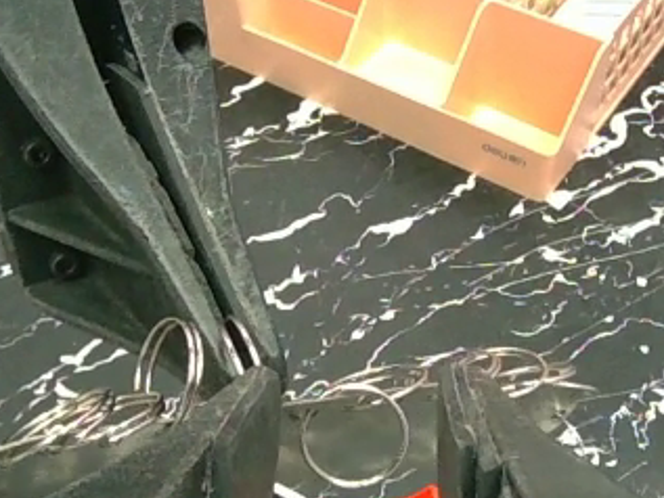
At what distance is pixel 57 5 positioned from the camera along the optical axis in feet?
0.574

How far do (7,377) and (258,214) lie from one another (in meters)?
0.176

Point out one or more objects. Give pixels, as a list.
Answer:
- steel ring [355, 429]

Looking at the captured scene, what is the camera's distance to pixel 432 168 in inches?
21.72

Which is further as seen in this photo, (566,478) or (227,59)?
(227,59)

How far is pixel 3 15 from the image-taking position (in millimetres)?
169

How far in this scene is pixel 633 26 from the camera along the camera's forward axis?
1.743 feet

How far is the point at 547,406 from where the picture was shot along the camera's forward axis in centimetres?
42.9

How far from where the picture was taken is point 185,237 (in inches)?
6.80

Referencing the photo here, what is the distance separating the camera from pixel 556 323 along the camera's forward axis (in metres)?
0.463

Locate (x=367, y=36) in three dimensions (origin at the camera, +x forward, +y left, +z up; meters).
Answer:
(0.571, -0.025, 0.145)

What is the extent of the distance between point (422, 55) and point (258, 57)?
0.118m

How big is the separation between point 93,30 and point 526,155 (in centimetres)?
36.2

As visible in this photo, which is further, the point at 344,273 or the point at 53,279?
the point at 344,273

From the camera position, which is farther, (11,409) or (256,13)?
(256,13)

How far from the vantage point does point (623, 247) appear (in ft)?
1.626

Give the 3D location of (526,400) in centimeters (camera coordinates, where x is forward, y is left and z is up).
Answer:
(43.1, -10.5, -8.1)

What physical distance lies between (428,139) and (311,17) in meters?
0.122
